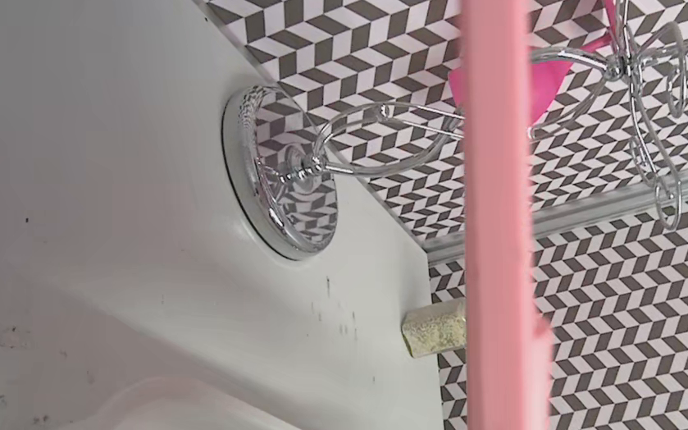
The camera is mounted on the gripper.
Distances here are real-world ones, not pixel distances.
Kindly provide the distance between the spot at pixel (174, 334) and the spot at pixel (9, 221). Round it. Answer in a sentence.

As the crow flies, the spot at pixel (174, 334) to the spot at pixel (9, 221) is 12 cm.

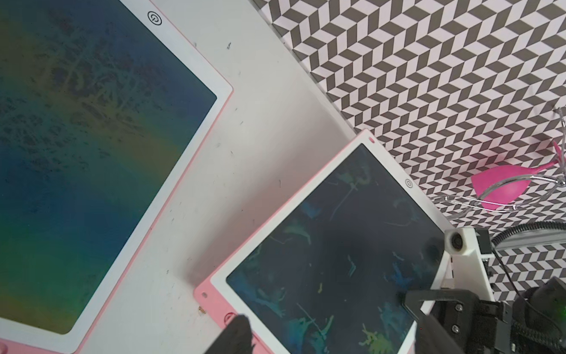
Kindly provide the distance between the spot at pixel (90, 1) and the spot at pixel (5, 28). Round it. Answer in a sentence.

As the crow flies, the spot at pixel (90, 1) to the spot at pixel (5, 28) is 7 cm.

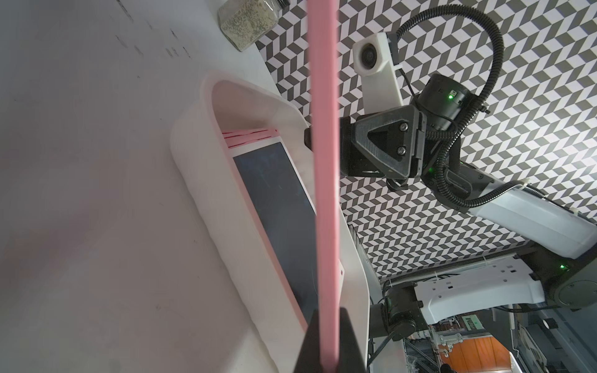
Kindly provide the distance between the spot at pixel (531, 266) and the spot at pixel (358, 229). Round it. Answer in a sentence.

As the crow flies, the spot at pixel (531, 266) to the spot at pixel (358, 229) is 47 cm.

